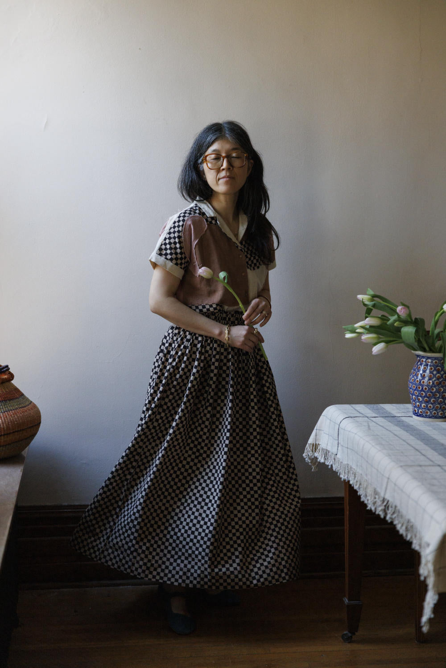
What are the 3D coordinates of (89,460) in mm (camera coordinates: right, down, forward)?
(-498, 471, 2098)

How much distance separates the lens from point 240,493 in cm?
172

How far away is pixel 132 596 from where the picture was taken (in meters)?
1.98

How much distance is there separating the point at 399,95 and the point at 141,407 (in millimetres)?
1527

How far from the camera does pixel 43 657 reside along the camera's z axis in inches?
64.1

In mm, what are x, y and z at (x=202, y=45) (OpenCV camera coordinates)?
(-75, -1045, 2033)

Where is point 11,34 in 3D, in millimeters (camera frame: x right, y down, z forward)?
(-741, -1049, 1973)

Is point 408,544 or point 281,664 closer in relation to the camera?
point 281,664

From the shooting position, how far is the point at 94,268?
2.06 m

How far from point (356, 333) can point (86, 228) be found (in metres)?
1.05

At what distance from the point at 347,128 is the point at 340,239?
41 cm

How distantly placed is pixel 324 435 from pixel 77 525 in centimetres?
91

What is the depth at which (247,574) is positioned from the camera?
1661 millimetres

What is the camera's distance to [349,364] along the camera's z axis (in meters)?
2.20

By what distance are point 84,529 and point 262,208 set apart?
4.13 ft

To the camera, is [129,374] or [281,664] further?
[129,374]

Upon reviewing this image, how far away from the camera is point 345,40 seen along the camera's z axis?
209 centimetres

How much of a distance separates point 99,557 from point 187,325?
30.4 inches

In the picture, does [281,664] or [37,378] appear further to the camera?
[37,378]

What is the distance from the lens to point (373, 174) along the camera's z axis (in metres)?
2.14

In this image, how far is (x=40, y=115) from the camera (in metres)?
2.00
